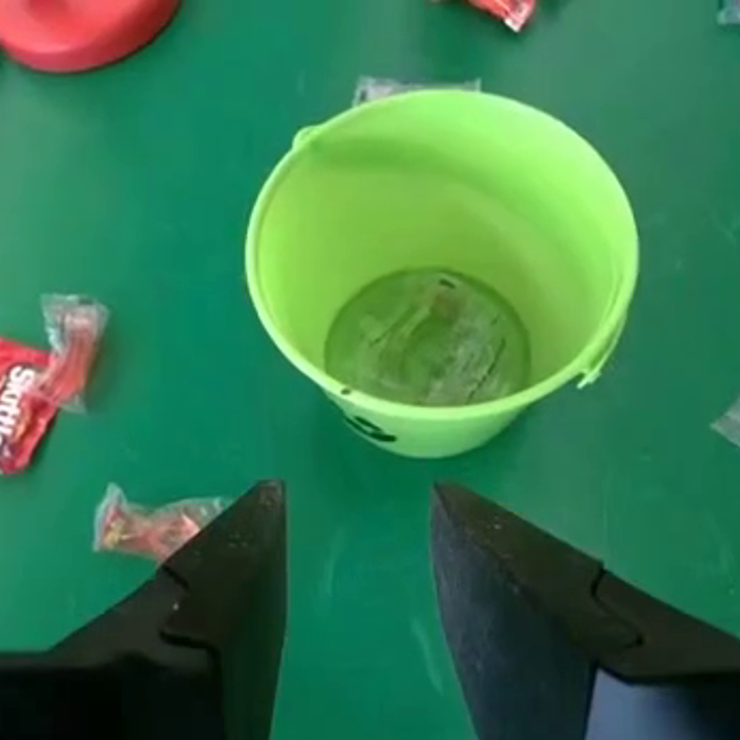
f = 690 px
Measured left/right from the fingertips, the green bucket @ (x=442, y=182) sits 6cm to the right.
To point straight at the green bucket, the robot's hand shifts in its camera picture up.
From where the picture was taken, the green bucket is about 33cm away.
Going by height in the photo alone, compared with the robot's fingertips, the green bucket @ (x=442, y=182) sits higher.
